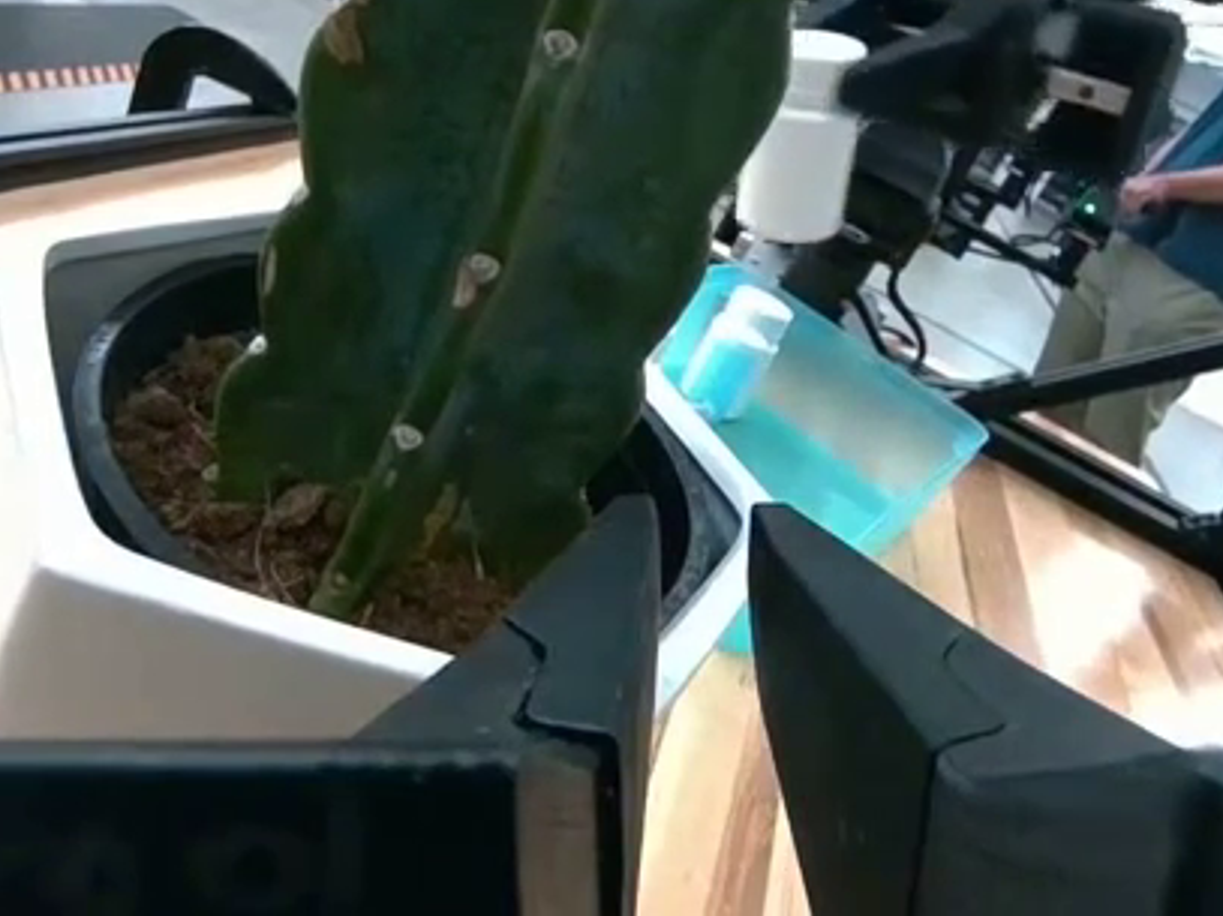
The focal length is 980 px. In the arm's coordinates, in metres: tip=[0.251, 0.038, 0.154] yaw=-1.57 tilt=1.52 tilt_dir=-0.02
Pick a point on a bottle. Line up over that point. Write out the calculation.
Bottle: pixel (791, 184)
Where the gripper would land: below the picture
Error right in the picture ~ 0.050 m
Error up in the picture ~ 0.263 m
Picture right, in the arm's axes = (cos(yaw), sin(yaw)) = (cos(-1.57), sin(-1.57)) = (0.001, -1.000)
Picture up, in the arm's axes = (-sin(yaw), cos(yaw)) = (1.000, 0.001)
Move = error right * picture right + error up * picture up = 0.050 * (0.001, -1.000) + 0.263 * (1.000, 0.001) = (0.263, -0.050) m
Goal = tip + move = (0.251, 0.038) + (0.263, -0.050) = (0.514, -0.012) m
Length of the move = sqrt(0.263**2 + (-0.050)**2) = 0.268 m
Lined up before moving (within 0.02 m)? 0.268 >= 0.02, so no
